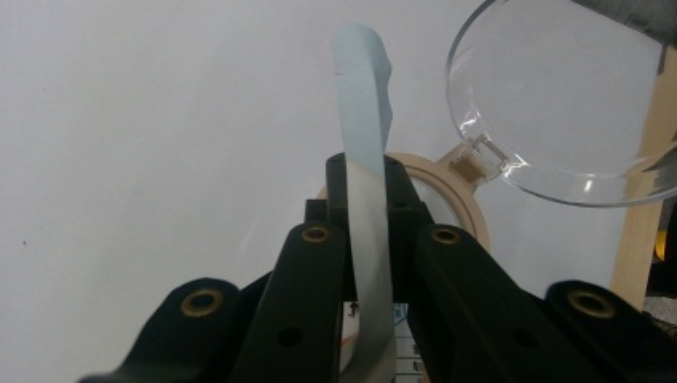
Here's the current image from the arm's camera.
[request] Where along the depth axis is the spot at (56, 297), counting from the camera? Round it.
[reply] 0.21 metres from the camera.
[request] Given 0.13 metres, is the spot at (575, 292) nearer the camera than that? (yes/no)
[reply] Yes.
